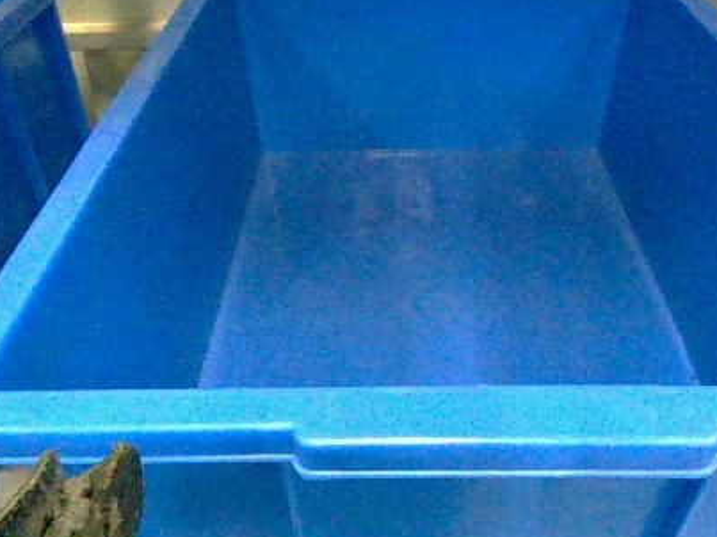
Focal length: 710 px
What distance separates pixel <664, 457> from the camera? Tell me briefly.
Seen from the camera, pixel <664, 457> lies at a depth of 19.1 cm.
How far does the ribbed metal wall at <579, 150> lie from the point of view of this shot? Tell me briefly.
I don't see any ribbed metal wall in this image.
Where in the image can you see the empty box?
<353, 424>
